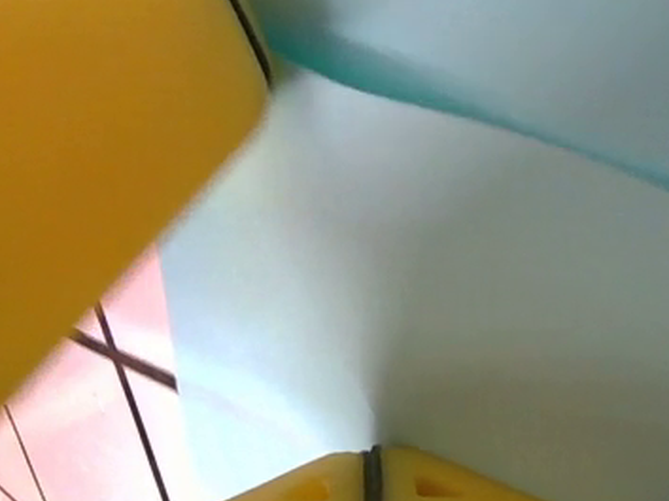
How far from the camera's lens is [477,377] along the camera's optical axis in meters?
0.077

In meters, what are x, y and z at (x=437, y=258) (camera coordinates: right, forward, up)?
(0.010, 0.075, -0.001)

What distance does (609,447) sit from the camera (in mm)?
68

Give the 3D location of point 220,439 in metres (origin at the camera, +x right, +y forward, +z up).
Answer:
(-0.020, 0.130, -0.032)

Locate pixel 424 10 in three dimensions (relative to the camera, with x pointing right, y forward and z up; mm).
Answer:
(8, 63, 21)

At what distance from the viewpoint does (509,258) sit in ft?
0.223

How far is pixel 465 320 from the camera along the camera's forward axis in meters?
0.075

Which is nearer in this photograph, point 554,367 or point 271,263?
point 554,367

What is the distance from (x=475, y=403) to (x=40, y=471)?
199 millimetres

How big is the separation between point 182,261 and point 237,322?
13 millimetres

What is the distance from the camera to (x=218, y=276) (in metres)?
0.108

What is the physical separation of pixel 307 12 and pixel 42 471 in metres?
0.207

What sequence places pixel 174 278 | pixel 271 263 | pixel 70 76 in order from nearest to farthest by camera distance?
pixel 70 76
pixel 271 263
pixel 174 278

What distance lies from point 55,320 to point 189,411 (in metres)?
0.083

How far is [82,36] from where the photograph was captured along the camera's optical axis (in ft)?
0.177

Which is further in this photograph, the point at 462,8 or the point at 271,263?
the point at 271,263

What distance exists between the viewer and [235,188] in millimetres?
96

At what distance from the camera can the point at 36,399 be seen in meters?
0.208

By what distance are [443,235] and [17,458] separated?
0.229 meters

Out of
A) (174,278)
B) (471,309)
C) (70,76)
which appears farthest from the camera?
(174,278)

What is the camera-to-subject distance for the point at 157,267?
12.1 cm

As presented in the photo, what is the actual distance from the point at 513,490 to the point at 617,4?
0.050 metres

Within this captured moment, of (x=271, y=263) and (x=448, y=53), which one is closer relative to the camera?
(x=448, y=53)
